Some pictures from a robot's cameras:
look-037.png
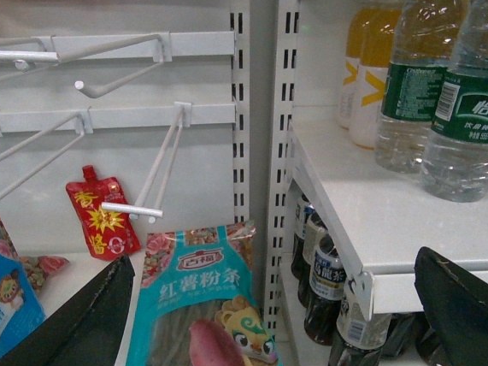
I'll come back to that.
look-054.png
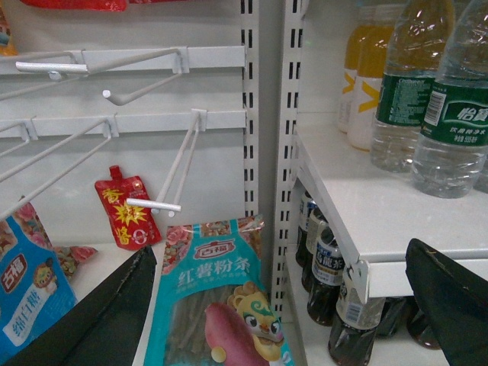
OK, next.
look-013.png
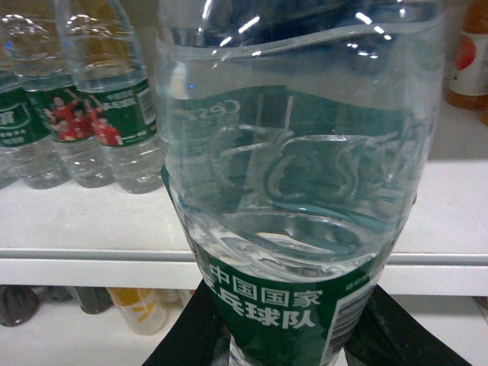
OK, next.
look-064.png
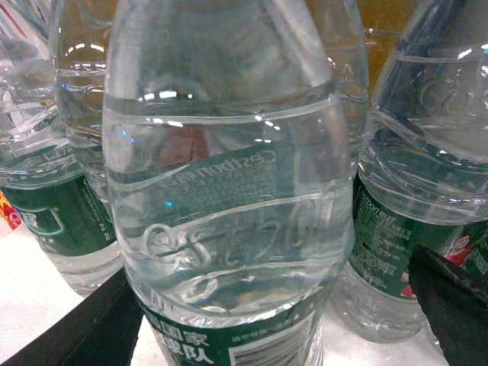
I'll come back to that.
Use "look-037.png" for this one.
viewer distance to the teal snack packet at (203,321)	0.433 meters.
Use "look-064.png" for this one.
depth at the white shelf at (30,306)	0.234 meters.
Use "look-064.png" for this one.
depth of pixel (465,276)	0.083 meters.
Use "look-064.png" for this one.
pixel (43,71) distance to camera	0.131 meters.
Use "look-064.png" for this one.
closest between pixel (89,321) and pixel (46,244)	Pixel (89,321).
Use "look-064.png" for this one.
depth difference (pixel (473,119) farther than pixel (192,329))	0.036 meters.
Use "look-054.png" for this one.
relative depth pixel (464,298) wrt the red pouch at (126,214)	-0.510 meters.
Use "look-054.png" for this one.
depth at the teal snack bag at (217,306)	0.439 meters.
